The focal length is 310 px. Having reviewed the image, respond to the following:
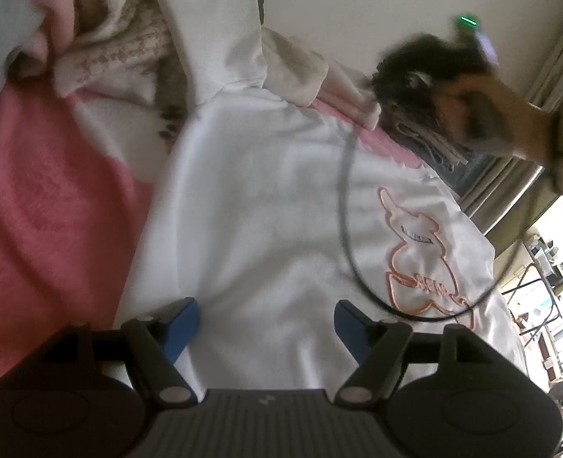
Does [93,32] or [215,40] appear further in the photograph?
[215,40]

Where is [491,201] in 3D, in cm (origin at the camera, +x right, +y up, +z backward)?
(119.8, 15.9, -143.9)

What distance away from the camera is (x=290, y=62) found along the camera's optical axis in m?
0.398

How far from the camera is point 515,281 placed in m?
1.698

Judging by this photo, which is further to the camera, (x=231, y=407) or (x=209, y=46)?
(x=209, y=46)

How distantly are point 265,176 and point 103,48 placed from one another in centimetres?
16.8

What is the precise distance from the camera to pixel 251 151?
0.263 metres

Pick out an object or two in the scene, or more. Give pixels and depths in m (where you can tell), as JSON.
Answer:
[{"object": "black cable", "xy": [347, 242]}, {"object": "white sweatshirt", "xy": [263, 221], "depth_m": 0.214}]

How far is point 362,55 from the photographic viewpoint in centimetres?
135.8

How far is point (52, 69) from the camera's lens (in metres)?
0.161

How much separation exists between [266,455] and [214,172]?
0.199m

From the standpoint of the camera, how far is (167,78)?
0.236 meters

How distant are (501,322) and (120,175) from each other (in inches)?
18.24

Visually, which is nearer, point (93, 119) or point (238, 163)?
point (93, 119)

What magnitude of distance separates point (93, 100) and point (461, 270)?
1.431 feet

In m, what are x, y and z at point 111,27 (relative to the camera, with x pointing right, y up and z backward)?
(-0.121, 0.148, -0.161)

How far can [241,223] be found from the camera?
0.657 feet

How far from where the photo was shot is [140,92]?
220mm
